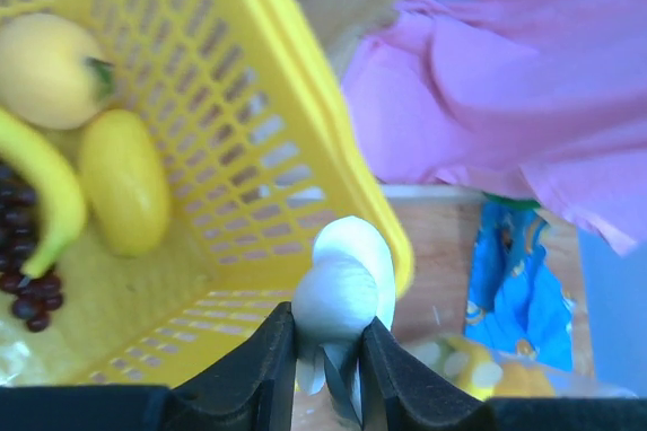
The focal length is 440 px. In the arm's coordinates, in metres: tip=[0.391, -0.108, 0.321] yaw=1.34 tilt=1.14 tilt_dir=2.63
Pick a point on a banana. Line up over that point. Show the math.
Banana: pixel (18, 143)
Spot straight below the gripper: (170, 328)
Offset right in the image ≈ -0.123 m
Offset up in the image ≈ 0.131 m
Image right, in the arm's axes = (cos(yaw), sin(yaw)) = (cos(1.34), sin(1.34)) = (0.229, 0.973)
Image up, in the arm's axes = (-sin(yaw), cos(yaw)) = (-0.973, 0.229)
Move = offset right × image right + offset up × image up = -0.123 × (0.229, 0.973) + 0.131 × (-0.973, 0.229) = (-0.156, -0.090) m
New position = tip + move = (0.391, -0.108) + (-0.156, -0.090) = (0.235, -0.198) m
Length of the move = √((-0.156)² + (-0.090)²) = 0.180 m
Already lined up (within 0.02 m)? 0.180 ≥ 0.02, so no
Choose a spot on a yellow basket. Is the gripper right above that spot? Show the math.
Yellow basket: pixel (224, 70)
Spot straight below the gripper: (170, 328)
Offset right in the image ≈ -0.009 m (measured parallel to the ground, though from here the point appears right of the landing spot)
Offset up in the image ≈ 0.157 m
Image right, in the arm's axes = (cos(yaw), sin(yaw)) = (cos(1.34), sin(1.34)) = (0.229, 0.973)
Image up, in the arm's axes = (-sin(yaw), cos(yaw)) = (-0.973, 0.229)
Move = offset right × image right + offset up × image up = -0.009 × (0.229, 0.973) + 0.157 × (-0.973, 0.229) = (-0.155, 0.027) m
New position = tip + move = (0.391, -0.108) + (-0.155, 0.027) = (0.236, -0.081) m
Length of the move = √((-0.155)² + 0.027²) = 0.157 m
Lined up (within 0.02 m)? 0.157 ≥ 0.02, so no
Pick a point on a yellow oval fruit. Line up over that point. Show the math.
Yellow oval fruit: pixel (123, 179)
Spot straight below the gripper: (170, 328)
Offset right in the image ≈ -0.050 m
Offset up in the image ≈ 0.114 m
Image right, in the arm's axes = (cos(yaw), sin(yaw)) = (cos(1.34), sin(1.34)) = (0.229, 0.973)
Image up, in the arm's axes = (-sin(yaw), cos(yaw)) = (-0.973, 0.229)
Move = offset right × image right + offset up × image up = -0.050 × (0.229, 0.973) + 0.114 × (-0.973, 0.229) = (-0.122, -0.023) m
New position = tip + move = (0.391, -0.108) + (-0.122, -0.023) = (0.269, -0.131) m
Length of the move = √((-0.122)² + (-0.023)²) = 0.124 m
Already lined up (within 0.02 m)? 0.124 ≥ 0.02, so no
